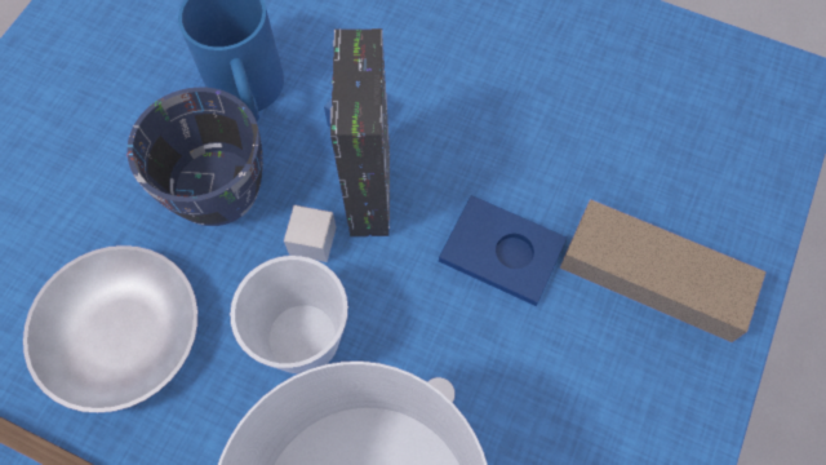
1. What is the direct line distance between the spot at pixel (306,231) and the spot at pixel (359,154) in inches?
around 4.9 inches
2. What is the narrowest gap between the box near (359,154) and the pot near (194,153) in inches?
around 2.7 inches
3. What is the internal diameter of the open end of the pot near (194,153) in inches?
around 3.8 inches
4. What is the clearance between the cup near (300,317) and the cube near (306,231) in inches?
around 1.3 inches
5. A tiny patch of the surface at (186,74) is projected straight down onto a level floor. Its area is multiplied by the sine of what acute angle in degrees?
around 90 deg
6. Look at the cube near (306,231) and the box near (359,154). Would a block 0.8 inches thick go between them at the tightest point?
no
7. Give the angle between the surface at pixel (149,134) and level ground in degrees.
around 85 deg
